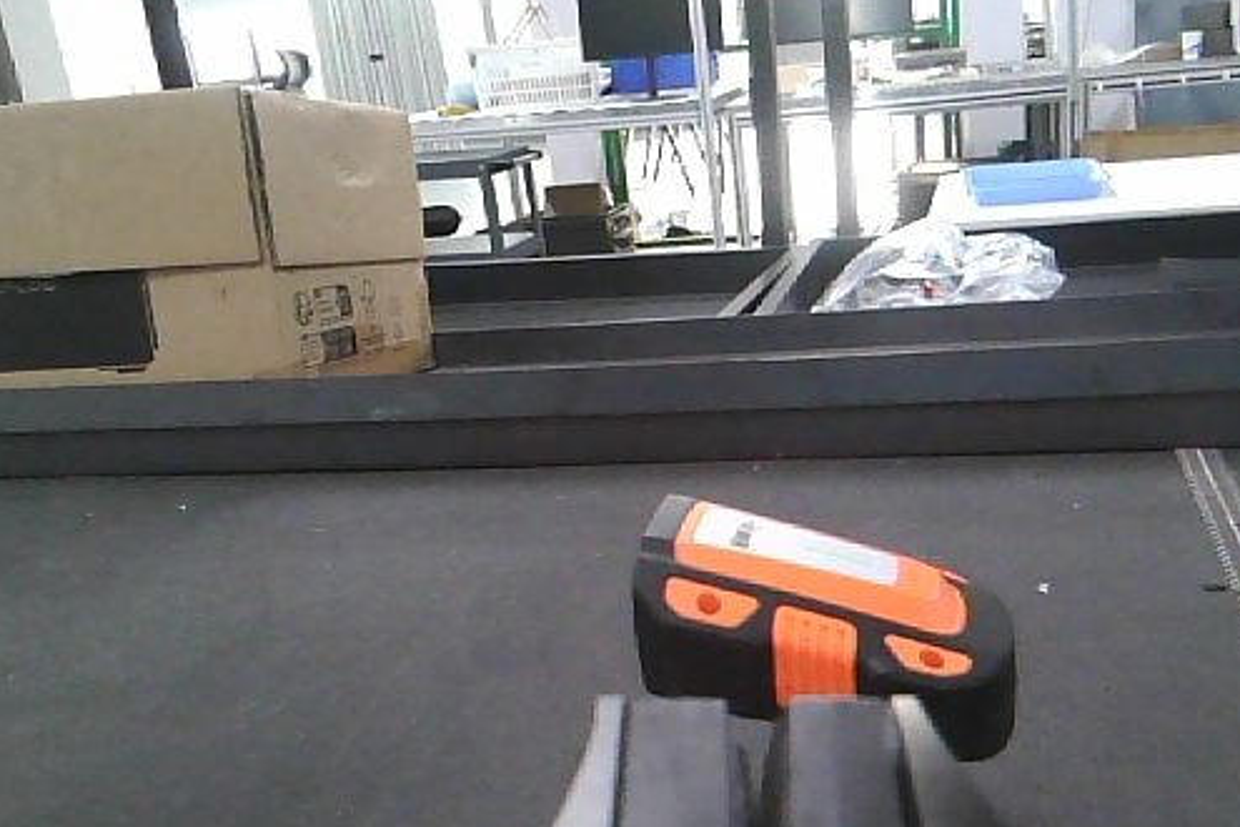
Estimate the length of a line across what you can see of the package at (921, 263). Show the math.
True size ≈ 26.5 cm
Opposite edges: (848, 267), (1053, 256)
Size in pixels = √((1053 − 848)² + (267 − 256)²) = 205 px
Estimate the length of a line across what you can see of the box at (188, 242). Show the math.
True size ≈ 21.9 cm
Opposite edges: (183, 92), (193, 380)
Size in pixels = √((193 − 183)² + (380 − 92)²) = 288 px
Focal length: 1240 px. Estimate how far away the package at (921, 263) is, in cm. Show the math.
Depth = focal length × true size / size in pixels = 1240 × 26.5 / 205 = 160.3 cm
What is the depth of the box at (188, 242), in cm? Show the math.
Depth = focal length × true size / size in pixels = 1240 × 21.9 / 288 = 94.3 cm
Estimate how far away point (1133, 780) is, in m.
0.51
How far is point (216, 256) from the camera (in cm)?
95.2
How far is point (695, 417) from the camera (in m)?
0.90
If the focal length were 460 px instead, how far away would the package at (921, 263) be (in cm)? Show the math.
Depth = focal length × true size / size in pixels = 460 × 26.5 / 205 = 59.5 cm
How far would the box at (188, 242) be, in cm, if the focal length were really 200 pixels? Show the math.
Depth = focal length × true size / size in pixels = 200 × 21.9 / 288 = 15.2 cm
